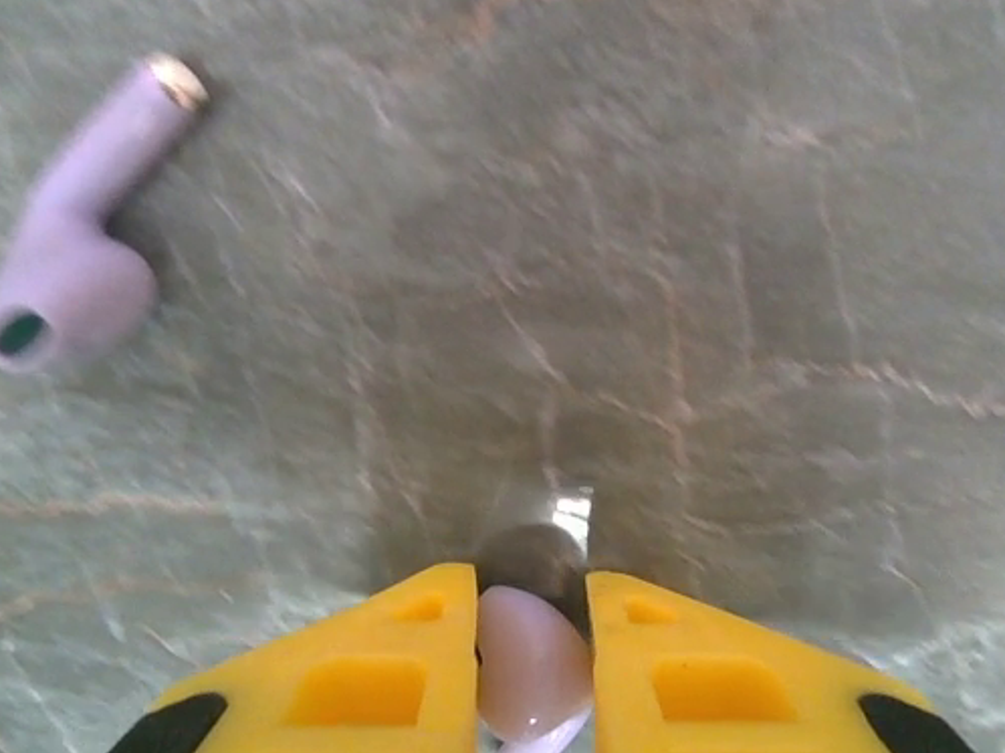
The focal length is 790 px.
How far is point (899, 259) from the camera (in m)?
0.077
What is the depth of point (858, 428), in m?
0.084
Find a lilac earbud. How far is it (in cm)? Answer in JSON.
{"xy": [71, 291], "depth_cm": 7.3}
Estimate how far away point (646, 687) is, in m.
0.065
